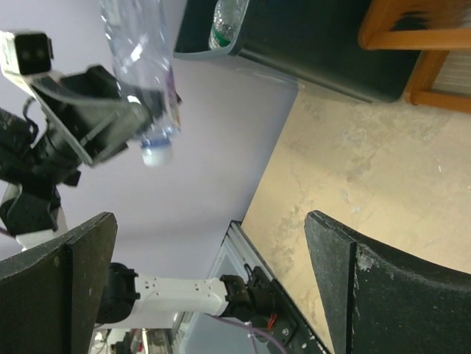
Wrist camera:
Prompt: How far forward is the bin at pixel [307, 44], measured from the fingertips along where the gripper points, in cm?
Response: 33.4 centimeters along the approach axis.

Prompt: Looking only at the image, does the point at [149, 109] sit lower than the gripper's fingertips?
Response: No.

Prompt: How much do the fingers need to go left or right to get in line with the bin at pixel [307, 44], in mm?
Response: I'd say 131 millimeters right.

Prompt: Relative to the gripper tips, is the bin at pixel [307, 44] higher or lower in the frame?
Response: The bin at pixel [307, 44] is higher in the frame.

